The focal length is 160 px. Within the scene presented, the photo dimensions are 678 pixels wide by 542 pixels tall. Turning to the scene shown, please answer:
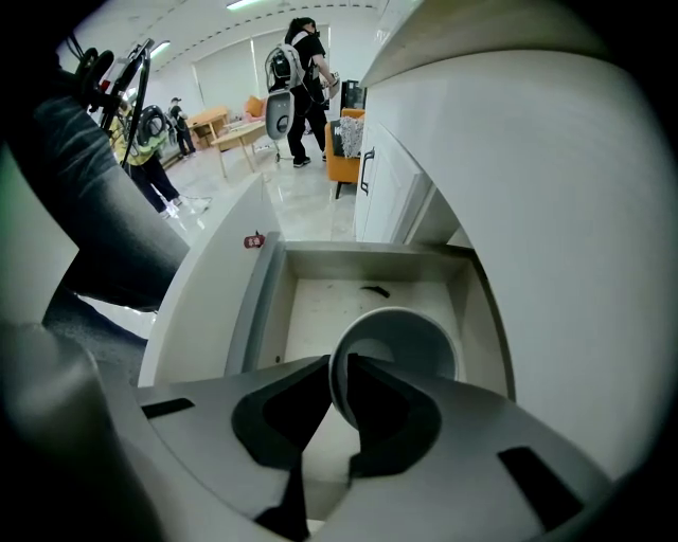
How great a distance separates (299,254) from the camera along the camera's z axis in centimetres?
16.9

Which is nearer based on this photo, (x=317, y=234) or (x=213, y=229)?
(x=213, y=229)

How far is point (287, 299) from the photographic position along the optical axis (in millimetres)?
173

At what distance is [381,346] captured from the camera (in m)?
0.120

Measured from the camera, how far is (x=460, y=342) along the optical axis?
161 millimetres

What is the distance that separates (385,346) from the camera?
4.72 inches

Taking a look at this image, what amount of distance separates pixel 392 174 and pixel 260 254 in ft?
0.653

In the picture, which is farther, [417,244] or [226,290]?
[417,244]

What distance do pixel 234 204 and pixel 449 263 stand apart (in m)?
0.217

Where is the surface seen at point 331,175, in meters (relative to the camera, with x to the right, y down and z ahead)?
(-0.063, -0.731, 1.023)

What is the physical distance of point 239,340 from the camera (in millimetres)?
96

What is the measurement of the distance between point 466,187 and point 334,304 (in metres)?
0.167

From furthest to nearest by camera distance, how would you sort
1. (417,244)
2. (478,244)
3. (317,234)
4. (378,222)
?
(317,234) → (378,222) → (417,244) → (478,244)

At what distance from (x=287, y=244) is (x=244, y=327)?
3.87 inches

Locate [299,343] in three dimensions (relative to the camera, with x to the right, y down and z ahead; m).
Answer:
(-0.045, 0.075, 0.167)

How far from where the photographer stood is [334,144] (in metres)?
0.820

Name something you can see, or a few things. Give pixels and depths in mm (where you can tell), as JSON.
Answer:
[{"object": "open drawer", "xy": [269, 291], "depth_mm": 129}, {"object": "white cup", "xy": [408, 337]}]

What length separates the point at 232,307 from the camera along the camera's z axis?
9.8 cm
